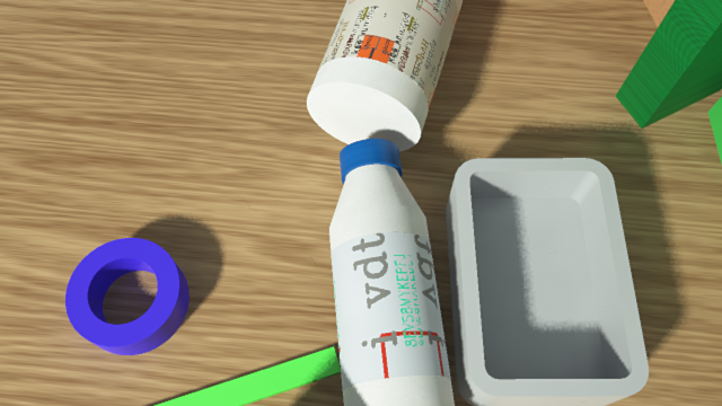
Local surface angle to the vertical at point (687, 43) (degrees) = 0 deg
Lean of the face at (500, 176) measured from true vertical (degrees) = 1 deg
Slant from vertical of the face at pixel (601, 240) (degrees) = 0 deg
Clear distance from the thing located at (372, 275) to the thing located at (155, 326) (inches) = 2.8 in
